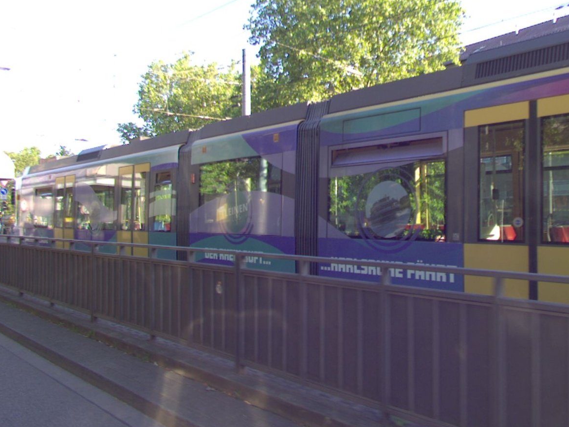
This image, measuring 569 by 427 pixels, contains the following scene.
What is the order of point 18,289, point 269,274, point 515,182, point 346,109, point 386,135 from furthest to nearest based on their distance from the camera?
point 18,289, point 269,274, point 346,109, point 386,135, point 515,182

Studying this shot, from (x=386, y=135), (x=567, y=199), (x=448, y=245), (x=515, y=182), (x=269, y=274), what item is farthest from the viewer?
(x=269, y=274)

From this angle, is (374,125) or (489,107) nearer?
(489,107)

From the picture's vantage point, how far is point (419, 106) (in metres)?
5.66

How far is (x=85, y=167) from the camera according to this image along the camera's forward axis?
13209 mm

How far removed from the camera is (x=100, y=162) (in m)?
12.6

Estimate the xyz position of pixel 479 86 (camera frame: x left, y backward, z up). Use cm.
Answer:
(-213, -509, 135)

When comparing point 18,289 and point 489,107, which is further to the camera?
point 18,289

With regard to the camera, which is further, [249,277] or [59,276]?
[249,277]

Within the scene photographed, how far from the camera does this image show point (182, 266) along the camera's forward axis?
9.57m

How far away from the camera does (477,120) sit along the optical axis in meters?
5.10

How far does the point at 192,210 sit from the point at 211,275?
4.26 ft

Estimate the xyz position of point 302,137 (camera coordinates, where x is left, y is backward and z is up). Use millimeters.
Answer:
(-282, -7157, 1088)

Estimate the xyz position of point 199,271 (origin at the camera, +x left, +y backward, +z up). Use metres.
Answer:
(1.53, -9.14, -1.04)

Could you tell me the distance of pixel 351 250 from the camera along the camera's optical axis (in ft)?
21.0

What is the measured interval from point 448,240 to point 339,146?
203 centimetres

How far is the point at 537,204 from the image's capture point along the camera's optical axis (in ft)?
15.2

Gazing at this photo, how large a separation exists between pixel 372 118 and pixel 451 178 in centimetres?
141

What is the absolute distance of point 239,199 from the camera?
8241mm

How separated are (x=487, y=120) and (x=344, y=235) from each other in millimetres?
2392

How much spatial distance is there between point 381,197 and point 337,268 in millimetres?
1169

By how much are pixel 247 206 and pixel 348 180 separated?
2.14 m

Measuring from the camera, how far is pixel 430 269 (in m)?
5.52
